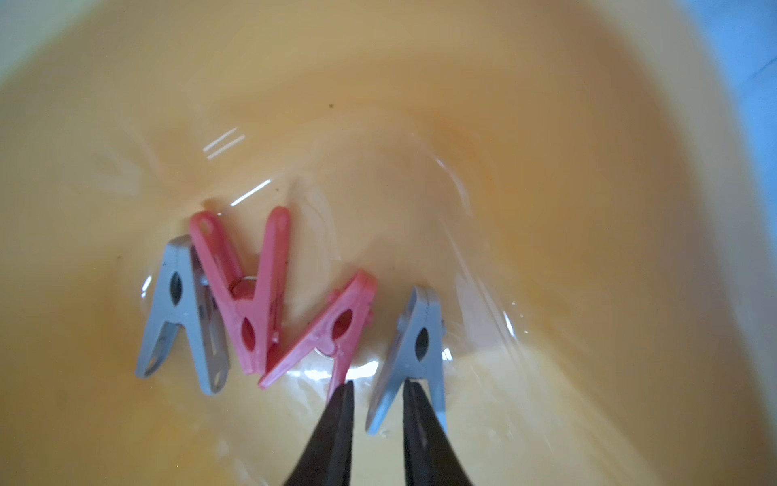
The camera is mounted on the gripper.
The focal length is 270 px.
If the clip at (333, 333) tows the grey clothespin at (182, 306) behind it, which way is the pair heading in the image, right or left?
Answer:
right
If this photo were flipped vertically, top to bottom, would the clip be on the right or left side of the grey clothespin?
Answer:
right
